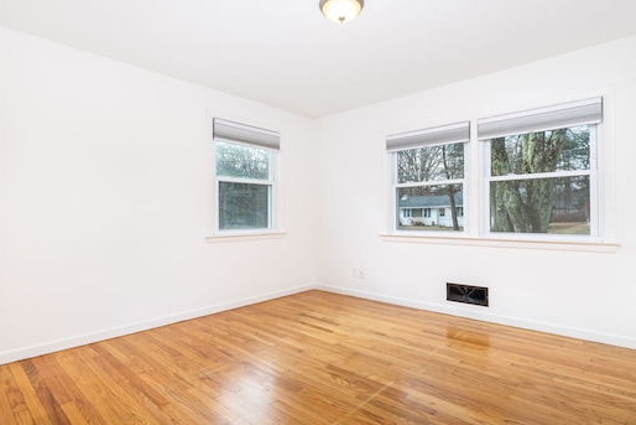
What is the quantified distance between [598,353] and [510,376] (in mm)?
985

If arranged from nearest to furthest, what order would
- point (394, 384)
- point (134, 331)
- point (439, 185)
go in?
1. point (394, 384)
2. point (134, 331)
3. point (439, 185)

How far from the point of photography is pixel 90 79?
10.1ft

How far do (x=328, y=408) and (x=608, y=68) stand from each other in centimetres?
357

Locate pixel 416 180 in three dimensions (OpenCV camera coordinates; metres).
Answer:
(1.25, -0.40, 4.27)

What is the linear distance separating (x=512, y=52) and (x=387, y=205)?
6.85 feet

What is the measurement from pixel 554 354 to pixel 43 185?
14.5 ft

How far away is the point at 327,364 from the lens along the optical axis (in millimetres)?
2572

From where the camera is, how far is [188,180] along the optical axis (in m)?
3.73

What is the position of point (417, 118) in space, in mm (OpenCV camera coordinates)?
(1217, -1145, 4110)

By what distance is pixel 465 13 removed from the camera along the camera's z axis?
249 cm

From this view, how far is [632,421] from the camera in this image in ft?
6.05

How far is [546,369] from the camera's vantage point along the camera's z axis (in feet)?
8.07

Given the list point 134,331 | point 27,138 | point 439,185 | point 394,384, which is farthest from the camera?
point 439,185

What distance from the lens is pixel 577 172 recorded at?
3127 millimetres

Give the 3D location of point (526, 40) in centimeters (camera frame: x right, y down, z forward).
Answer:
(178, -147, 287)

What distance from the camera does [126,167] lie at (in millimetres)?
3282

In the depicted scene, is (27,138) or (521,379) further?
(27,138)

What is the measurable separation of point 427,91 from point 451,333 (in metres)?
2.73

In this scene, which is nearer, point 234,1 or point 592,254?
point 234,1

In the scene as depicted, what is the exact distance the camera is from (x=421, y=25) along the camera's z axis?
2644 mm

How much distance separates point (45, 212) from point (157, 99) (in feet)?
4.87
